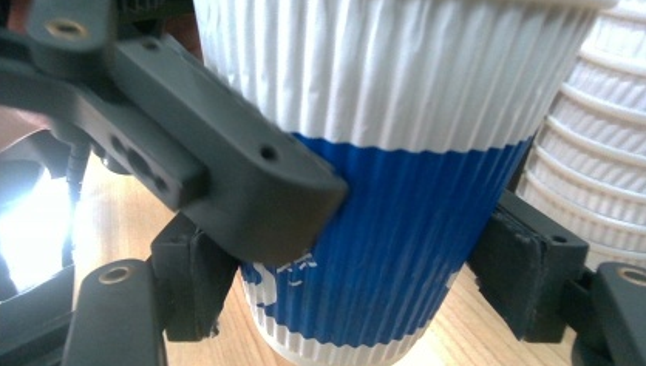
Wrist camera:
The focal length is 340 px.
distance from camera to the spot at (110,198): 26.0 cm
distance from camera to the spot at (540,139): 14.5 cm
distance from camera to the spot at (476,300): 17.2 cm
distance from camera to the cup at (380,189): 5.3 cm
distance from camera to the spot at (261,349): 16.1 cm
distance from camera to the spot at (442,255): 6.6 cm
